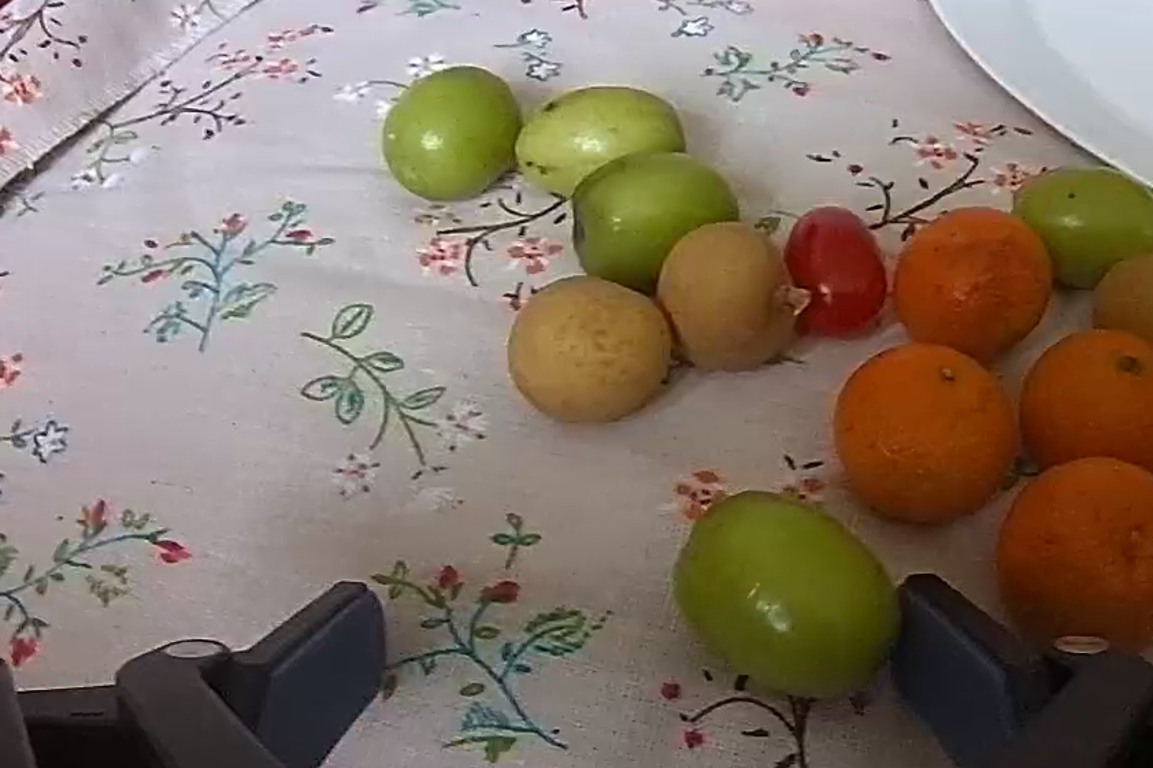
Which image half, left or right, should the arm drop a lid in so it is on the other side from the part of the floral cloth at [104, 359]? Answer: right
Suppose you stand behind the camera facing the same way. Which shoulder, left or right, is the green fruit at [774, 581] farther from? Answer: left
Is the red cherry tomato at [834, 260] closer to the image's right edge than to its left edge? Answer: yes
